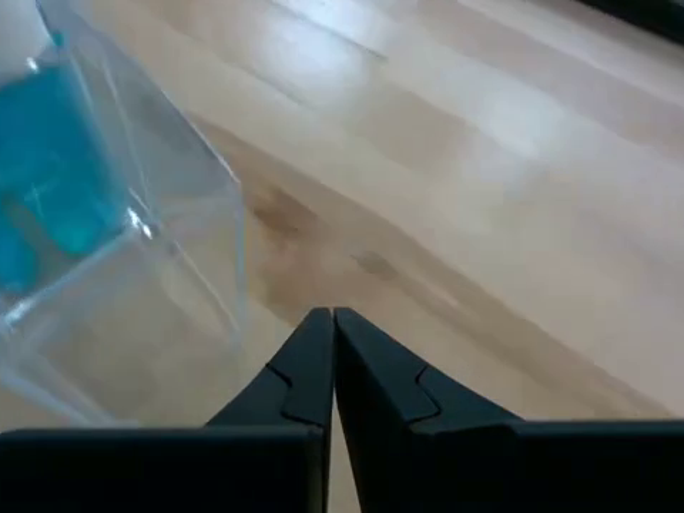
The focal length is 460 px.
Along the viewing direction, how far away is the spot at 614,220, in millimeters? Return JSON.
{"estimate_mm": 212}
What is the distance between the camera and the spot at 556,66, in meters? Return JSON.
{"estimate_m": 0.259}
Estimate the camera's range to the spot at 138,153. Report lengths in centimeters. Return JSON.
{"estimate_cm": 18.3}
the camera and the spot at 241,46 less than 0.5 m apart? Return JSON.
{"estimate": true}
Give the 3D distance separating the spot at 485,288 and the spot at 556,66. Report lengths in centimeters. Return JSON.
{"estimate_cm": 15.0}
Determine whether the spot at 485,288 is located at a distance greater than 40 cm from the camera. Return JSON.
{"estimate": false}
